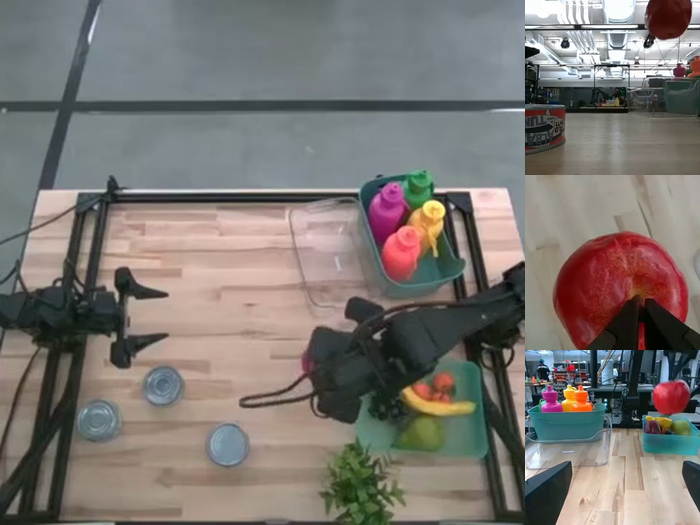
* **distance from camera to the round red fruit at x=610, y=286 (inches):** 4.5
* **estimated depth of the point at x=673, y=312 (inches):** 4.7
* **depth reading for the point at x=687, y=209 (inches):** 14.3
